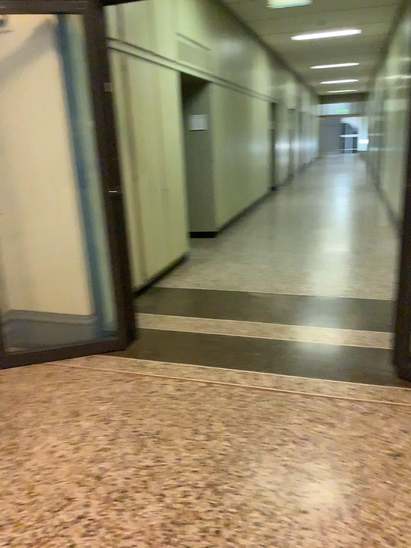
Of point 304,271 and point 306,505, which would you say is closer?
point 306,505

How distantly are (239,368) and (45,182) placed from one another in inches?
72.7

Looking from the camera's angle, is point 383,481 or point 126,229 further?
point 126,229

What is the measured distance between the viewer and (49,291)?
3.42 m

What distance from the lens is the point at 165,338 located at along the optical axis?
3.47 meters

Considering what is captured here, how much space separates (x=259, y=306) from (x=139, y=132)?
2.03 meters

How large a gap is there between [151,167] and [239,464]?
11.0ft

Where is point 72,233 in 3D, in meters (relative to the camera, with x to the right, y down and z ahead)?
(-0.94, -0.25, 3.25)

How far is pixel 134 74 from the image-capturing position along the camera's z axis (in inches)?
169

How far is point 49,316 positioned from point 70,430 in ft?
4.17

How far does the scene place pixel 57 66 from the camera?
9.67ft

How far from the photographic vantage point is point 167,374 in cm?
293

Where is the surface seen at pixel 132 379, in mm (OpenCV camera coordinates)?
(-458, 707, 2902)

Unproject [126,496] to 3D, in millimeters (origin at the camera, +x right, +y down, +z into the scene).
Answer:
(-332, 969, 1929)

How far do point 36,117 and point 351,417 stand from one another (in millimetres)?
2688

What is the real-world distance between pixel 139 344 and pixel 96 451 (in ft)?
3.99

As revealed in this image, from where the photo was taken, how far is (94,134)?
298 centimetres

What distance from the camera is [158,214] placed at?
16.3 ft

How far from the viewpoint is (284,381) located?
2771mm

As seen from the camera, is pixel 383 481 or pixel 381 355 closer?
pixel 383 481

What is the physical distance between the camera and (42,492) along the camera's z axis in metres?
1.98

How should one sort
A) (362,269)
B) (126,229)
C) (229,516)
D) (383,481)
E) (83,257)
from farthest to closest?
(362,269)
(126,229)
(83,257)
(383,481)
(229,516)

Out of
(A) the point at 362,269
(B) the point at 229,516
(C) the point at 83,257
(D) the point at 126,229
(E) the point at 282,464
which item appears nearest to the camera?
(B) the point at 229,516
